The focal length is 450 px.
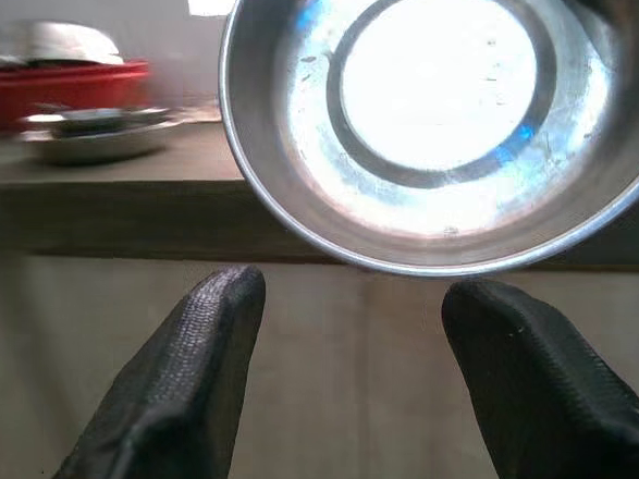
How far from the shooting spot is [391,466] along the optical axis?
0.571m

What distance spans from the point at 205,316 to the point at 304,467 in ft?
1.970

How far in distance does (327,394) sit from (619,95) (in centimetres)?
44.6

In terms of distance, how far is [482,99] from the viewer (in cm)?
20.0

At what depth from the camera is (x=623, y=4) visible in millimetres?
170

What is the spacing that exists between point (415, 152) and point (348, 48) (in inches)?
2.37

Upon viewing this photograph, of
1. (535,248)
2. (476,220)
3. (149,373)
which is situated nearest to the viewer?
(149,373)

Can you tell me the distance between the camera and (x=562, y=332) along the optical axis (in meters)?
0.071

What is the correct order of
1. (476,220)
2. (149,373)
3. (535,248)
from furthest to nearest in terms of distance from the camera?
(476,220)
(535,248)
(149,373)

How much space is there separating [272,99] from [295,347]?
0.351m

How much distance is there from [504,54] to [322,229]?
0.366 feet

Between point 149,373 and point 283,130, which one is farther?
point 283,130

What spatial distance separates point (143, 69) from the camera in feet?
2.782

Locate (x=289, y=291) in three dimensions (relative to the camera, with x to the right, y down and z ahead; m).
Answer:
(-0.033, 0.055, 0.472)

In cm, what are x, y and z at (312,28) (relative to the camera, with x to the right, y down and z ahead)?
(-0.3, -10.0, 21.4)

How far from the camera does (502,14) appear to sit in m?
0.194

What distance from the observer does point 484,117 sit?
200 millimetres

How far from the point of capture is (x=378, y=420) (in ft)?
1.765

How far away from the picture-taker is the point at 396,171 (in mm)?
211

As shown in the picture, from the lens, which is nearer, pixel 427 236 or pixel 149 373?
pixel 149 373

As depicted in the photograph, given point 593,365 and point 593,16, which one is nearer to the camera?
point 593,365

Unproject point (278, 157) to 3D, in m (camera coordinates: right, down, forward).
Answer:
(-0.019, -0.037, 0.206)

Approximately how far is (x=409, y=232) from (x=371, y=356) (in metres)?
0.328
